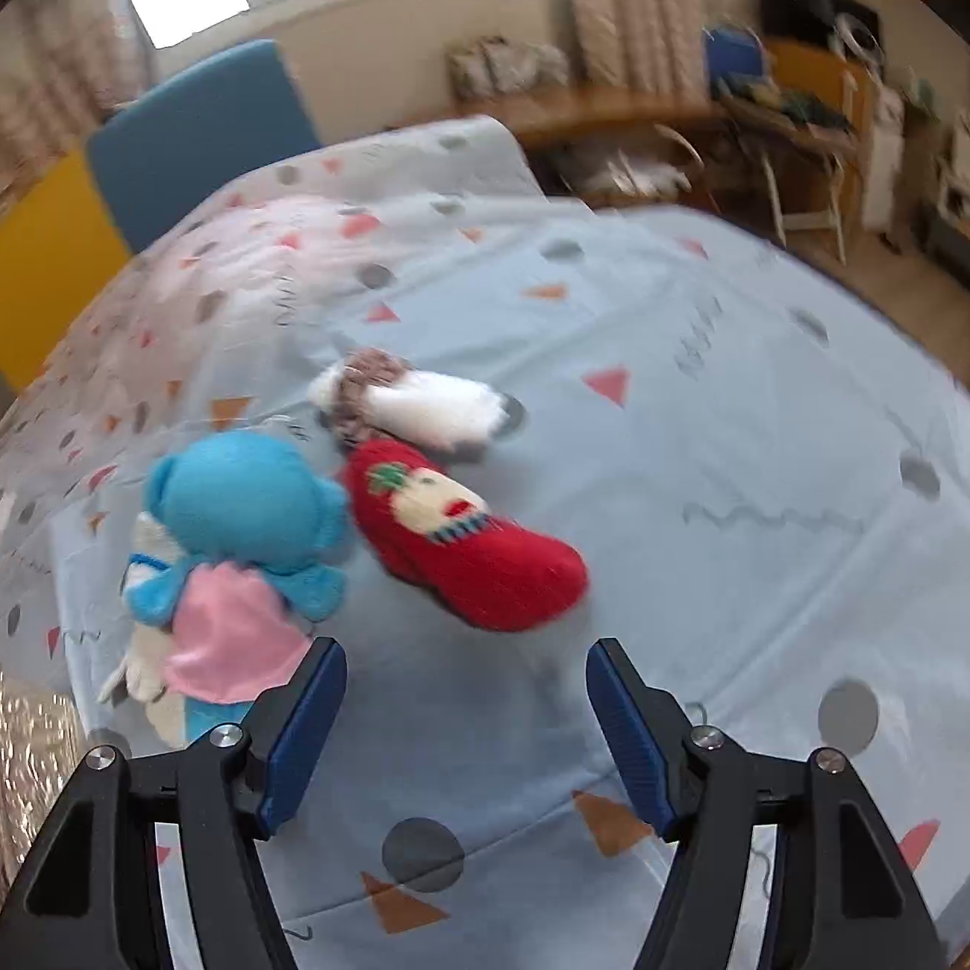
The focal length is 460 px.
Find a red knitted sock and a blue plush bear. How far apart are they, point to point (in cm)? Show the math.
Red knitted sock: pixel (506, 577), depth ≈ 15.5 cm
Blue plush bear: pixel (236, 496), depth ≈ 15.9 cm
Gap in the image plane ≈ 10.5 cm
Depth gap = 15.9 - 15.5 = 0.4 cm
Distance = √(gap in the image plane² + depth gap²) = √(10.5² + 0.4²) = 10.5 cm
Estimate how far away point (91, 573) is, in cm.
24.7
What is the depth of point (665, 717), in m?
0.080
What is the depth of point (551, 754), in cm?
14.4
